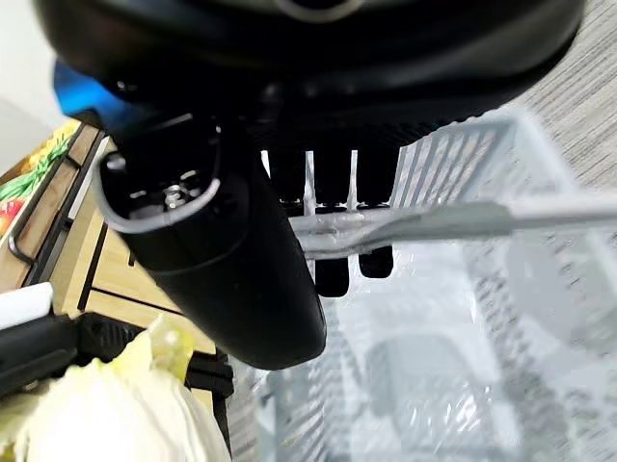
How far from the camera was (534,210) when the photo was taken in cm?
11.7

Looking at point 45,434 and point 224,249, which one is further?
point 45,434

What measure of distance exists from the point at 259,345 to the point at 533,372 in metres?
0.330

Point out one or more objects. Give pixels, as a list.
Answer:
- cabbage [107, 415]

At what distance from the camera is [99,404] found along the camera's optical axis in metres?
0.114

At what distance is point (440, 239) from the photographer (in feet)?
0.362

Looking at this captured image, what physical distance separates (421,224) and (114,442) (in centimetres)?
13.8

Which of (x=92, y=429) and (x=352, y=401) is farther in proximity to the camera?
(x=352, y=401)

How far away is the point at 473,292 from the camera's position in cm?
37.1

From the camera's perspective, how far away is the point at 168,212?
5.0 cm

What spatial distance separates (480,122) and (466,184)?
78 mm

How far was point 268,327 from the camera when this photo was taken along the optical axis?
0.072 m

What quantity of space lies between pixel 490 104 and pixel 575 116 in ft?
2.836

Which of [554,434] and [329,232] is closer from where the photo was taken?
[329,232]

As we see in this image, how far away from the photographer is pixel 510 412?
0.310 m

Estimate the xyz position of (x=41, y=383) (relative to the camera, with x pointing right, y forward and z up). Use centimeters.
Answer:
(-11.2, 12.1, -6.1)

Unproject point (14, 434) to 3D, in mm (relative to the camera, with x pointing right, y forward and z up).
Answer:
(-111, 107, -74)

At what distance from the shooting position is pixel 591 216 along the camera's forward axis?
0.118 m
